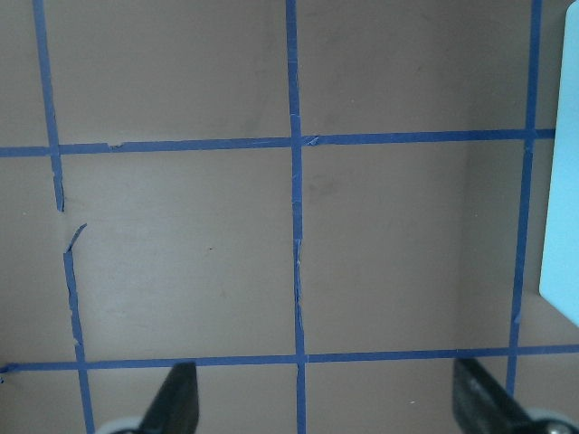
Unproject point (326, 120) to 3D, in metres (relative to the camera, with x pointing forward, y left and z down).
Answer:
(0.425, -0.035, -0.097)

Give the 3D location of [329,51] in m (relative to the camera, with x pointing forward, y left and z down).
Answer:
(0.412, -0.038, -0.162)

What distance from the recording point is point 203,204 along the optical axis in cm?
44.0

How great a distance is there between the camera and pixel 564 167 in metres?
0.411

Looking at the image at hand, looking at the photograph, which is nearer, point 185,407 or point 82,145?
point 185,407

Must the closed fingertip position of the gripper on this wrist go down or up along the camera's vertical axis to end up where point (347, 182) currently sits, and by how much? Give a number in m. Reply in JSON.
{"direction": "up", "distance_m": 0.094}

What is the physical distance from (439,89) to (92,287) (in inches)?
16.47

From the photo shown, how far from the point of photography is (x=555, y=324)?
0.468 m

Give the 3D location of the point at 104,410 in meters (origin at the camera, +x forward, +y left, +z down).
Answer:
(0.486, 0.216, 0.225)

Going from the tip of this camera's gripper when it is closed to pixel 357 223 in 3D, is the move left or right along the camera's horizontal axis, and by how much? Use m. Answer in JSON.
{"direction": "right", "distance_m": 0.058}

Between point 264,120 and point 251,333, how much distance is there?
0.759 ft

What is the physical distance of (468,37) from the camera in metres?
0.410

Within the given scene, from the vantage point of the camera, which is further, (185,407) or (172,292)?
(172,292)

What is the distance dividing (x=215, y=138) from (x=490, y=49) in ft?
0.938

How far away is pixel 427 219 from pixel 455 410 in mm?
319

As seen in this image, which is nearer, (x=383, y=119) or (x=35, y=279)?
(x=383, y=119)

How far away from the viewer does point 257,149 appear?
430 mm

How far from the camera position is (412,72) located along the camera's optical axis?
41.6 cm

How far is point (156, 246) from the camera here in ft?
1.472

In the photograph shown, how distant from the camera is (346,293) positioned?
46.0cm

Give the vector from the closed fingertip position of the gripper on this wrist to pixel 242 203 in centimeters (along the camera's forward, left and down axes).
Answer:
(28.0, 6.2, -7.1)

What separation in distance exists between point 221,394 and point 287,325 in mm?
114

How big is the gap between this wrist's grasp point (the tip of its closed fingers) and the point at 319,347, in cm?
32.4

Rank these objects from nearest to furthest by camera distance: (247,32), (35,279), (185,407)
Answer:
1. (185,407)
2. (247,32)
3. (35,279)

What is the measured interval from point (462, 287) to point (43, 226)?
17.87 inches

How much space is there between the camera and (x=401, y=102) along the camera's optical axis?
1.383 ft

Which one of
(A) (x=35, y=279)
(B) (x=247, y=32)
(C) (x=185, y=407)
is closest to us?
(C) (x=185, y=407)
